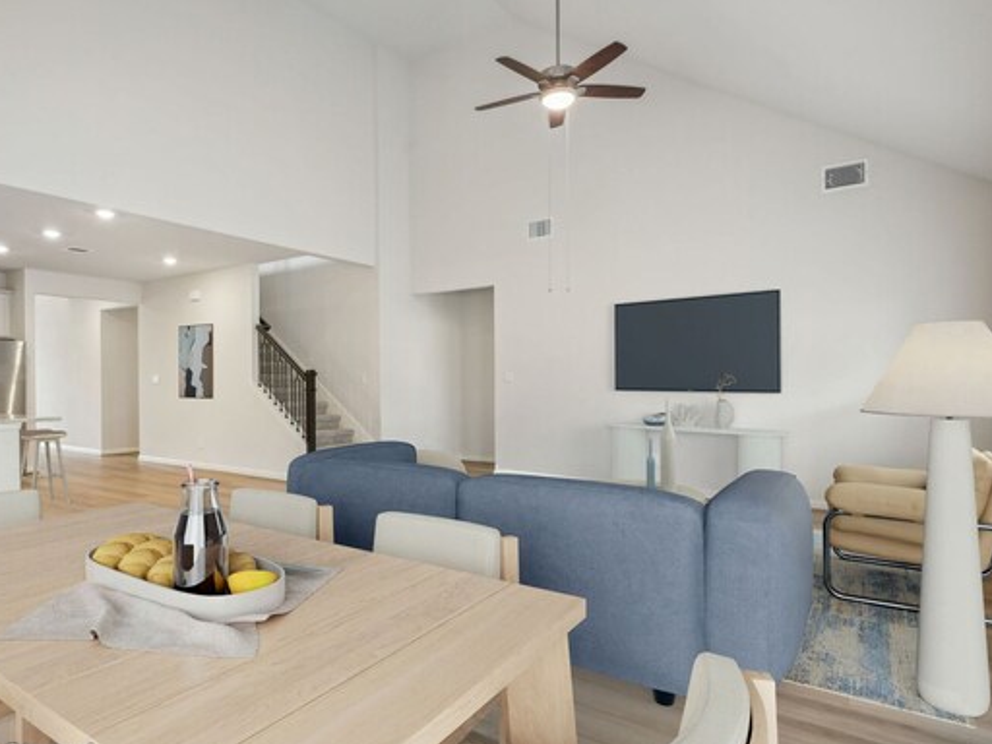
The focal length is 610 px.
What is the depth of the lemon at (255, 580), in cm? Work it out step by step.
Edge pixels: (227, 584), (277, 577)
Actual size ≈ 9.9 cm
Apparent size = sqrt((277 - 227)^2 + (584 - 577)^2) = 50 px
Depth = focal length * actual size / apparent size = 610 * 9.9 / 50 = 120.8 cm
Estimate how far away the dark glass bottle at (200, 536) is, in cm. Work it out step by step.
Edge pixels: (201, 478), (200, 594)
Actual size ≈ 22.6 cm
Apparent size = sqrt((201 - 200)^2 + (594 - 478)^2) = 116 px
Depth = focal length * actual size / apparent size = 610 * 22.6 / 116 = 118.8 cm
